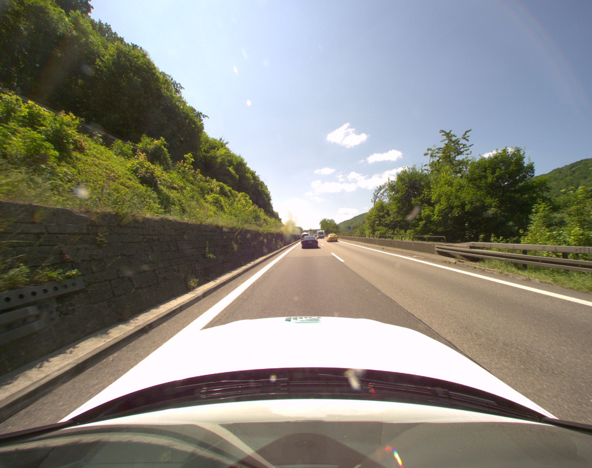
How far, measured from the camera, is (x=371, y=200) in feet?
161

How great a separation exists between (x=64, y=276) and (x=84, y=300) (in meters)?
0.43

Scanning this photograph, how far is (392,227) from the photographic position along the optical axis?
34326 mm

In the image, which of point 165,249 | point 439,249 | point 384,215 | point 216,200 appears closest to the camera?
point 165,249

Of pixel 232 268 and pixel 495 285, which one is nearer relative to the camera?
pixel 495 285

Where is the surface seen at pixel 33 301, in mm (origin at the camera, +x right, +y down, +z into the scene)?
(-3247, 821, 2696)

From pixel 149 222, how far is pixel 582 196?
16.3 meters

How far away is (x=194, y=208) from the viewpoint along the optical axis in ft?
38.7

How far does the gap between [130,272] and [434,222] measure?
22107 millimetres

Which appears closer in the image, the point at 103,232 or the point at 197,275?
the point at 103,232

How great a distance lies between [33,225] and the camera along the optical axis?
9.77ft

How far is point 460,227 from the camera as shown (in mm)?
18250

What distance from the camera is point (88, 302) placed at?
332cm

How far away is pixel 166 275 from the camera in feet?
17.3

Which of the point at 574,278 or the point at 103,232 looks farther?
the point at 574,278

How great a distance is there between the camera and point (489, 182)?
16.6m

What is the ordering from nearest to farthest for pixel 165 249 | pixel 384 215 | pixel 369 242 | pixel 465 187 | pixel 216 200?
pixel 165 249, pixel 216 200, pixel 465 187, pixel 369 242, pixel 384 215

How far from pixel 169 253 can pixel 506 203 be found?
2269cm

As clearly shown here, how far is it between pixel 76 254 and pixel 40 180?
115 inches

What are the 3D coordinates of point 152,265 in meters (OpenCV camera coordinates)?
(-3.25, 0.70, 4.87)

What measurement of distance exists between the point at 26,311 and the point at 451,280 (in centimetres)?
922

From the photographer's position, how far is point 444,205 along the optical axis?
745 inches

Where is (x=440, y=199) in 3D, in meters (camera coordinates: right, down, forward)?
(12.54, -2.93, 19.88)
